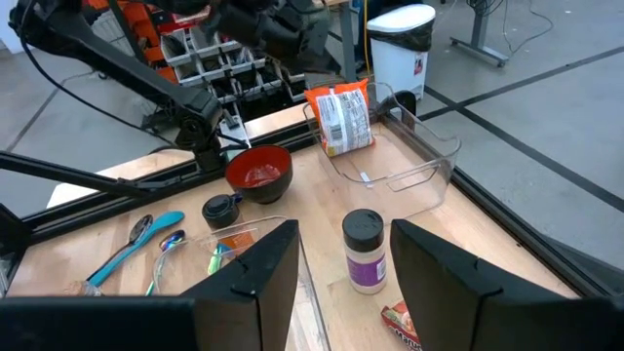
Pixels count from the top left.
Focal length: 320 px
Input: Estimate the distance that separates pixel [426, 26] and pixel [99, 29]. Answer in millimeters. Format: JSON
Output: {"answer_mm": 2219}
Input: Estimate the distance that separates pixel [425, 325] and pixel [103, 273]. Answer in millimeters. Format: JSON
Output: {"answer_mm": 546}
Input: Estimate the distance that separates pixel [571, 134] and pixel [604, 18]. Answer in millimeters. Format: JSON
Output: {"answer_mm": 1991}
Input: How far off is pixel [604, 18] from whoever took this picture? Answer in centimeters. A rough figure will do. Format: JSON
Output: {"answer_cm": 284}
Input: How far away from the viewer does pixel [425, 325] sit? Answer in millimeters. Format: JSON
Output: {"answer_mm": 80}
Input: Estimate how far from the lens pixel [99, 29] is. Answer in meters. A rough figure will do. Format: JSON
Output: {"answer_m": 2.19}
